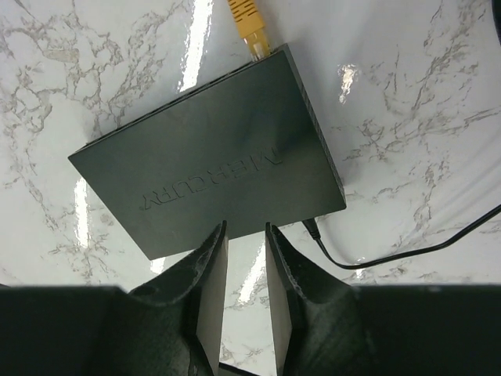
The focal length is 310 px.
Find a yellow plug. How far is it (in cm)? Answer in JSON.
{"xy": [247, 19], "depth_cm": 15.1}
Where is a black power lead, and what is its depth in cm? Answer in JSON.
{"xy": [310, 225], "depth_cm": 21.1}
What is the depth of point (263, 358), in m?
0.345
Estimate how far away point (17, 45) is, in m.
0.195
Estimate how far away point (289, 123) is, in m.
0.165
